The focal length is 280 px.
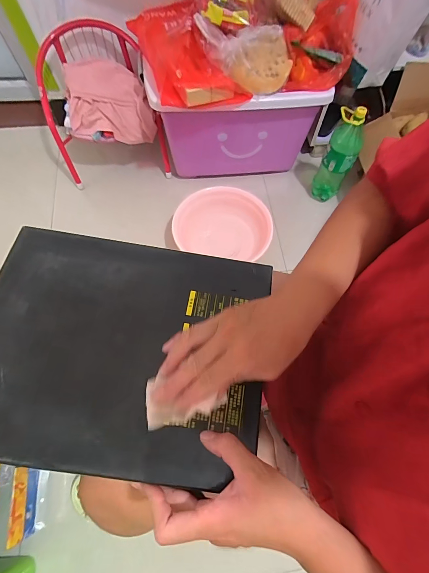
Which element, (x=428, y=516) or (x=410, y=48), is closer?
(x=428, y=516)

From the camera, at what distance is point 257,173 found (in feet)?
3.915

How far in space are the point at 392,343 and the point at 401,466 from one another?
0.095 m

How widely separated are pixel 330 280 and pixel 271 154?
0.977 m

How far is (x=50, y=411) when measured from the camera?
10.03 inches

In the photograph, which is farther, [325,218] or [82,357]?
[325,218]

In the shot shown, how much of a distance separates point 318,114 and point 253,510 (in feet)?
3.529

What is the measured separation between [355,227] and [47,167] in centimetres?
170.0

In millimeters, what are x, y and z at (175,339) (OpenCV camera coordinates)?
(-36, 51, 267)

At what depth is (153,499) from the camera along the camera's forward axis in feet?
0.746

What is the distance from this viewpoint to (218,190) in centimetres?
102.6

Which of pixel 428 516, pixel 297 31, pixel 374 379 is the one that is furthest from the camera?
pixel 297 31

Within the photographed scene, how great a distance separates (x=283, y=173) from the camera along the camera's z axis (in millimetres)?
1200

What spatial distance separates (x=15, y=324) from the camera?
0.953ft

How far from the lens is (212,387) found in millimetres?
238

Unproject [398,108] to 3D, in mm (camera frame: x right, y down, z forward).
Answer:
(635, -608, 992)

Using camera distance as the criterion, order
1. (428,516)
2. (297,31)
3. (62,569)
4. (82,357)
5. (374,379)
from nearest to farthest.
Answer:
(428,516)
(374,379)
(82,357)
(62,569)
(297,31)

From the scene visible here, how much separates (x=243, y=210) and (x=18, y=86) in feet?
3.931

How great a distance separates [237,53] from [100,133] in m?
0.491

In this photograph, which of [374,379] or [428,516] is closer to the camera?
[428,516]

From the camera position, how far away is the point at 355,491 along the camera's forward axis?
9.00 inches

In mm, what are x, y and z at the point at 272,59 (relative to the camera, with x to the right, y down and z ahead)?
(167, -633, 841)

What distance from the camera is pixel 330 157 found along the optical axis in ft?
3.209
